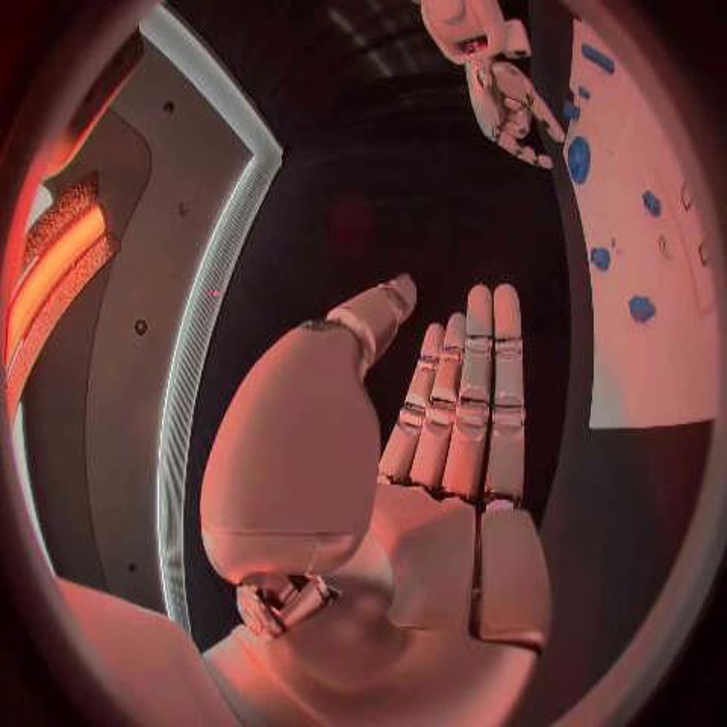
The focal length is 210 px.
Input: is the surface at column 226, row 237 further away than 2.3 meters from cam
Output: no
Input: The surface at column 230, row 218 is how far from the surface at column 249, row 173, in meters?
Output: 0.359
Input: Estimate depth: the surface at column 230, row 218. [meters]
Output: 1.101
